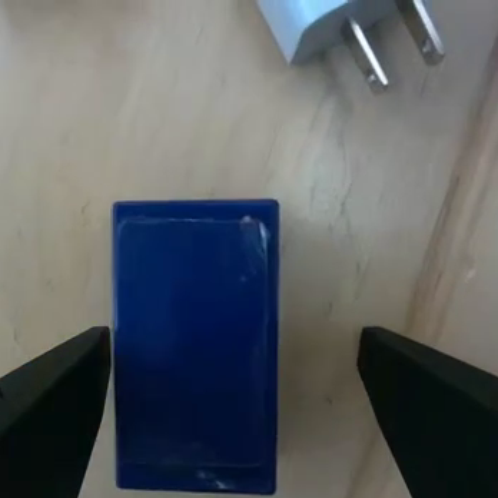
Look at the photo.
**If I put my fingers on the right side of the white plug, from the camera's view, are they between the white plug and the navy block at (x=195, y=344)?**
no

**Would the claim 'the white plug sits to the left of the navy block at (x=195, y=344) from the camera's view' be accurate?**
no

**If rows were numbered upward starting from the bottom edge, which of the white plug or the navy block at (x=195, y=344) would be in a lower-numbered row?**
the navy block

**If you crop this photo a little at a time from the bottom edge, which of the white plug or the navy block at (x=195, y=344) gets cut off first?**
the navy block

